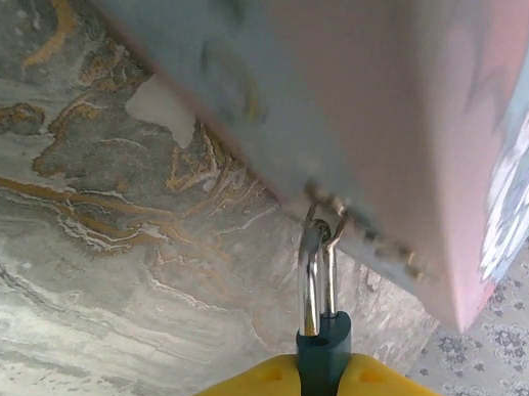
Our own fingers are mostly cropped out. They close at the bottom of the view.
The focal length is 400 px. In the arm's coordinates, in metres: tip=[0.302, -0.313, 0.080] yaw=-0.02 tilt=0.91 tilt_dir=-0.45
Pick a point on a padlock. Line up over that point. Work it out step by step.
Padlock: at (322, 357)
Going straight down, the gripper lands at: (159, 250)
Offset right in the picture ≈ -0.001 m
Offset up in the picture ≈ 0.018 m (measured parallel to the ground, though from here the point appears below the landing spot)
Picture right, in the arm's axes = (cos(yaw), sin(yaw)) = (cos(-0.02), sin(-0.02)) = (1.000, -0.020)
Picture up, in the arm's axes = (-sin(yaw), cos(yaw)) = (0.020, 1.000)
Move = offset right × picture right + offset up × picture up = -0.001 × (1.000, -0.020) + 0.018 × (0.020, 1.000) = (-0.001, 0.018) m
Goal = tip + move = (0.302, -0.313) + (-0.001, 0.018) = (0.301, -0.295) m
Distance to move = √((-0.001)² + 0.018²) = 0.018 m
Lined up already (within 0.02 m)? 0.018 < 0.02, so yes
